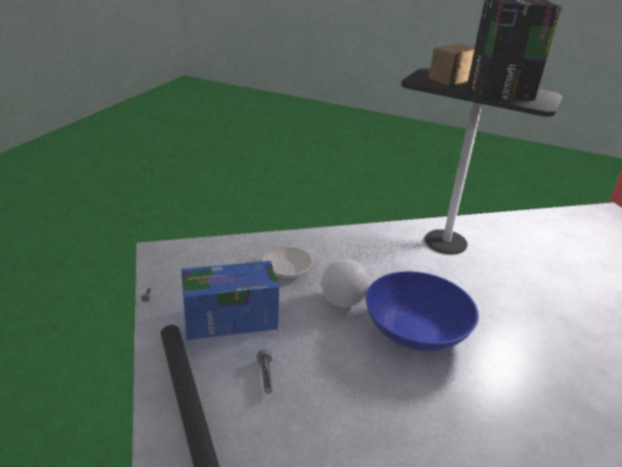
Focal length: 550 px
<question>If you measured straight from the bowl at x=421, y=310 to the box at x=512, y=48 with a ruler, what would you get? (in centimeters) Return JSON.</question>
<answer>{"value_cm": 38.5}</answer>
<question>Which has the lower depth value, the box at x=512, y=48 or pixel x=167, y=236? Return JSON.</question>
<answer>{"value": "box at x=512, y=48"}</answer>
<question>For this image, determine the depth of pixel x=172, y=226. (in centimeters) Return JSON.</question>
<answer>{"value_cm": 266.8}</answer>
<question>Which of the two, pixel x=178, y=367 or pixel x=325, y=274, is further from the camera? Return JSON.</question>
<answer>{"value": "pixel x=325, y=274"}</answer>
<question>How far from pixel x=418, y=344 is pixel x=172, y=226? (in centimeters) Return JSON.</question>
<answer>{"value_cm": 215.0}</answer>
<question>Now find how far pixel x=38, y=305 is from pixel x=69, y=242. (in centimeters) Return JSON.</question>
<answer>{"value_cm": 44.9}</answer>
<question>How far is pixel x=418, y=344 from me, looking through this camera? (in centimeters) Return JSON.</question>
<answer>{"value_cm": 68.4}</answer>
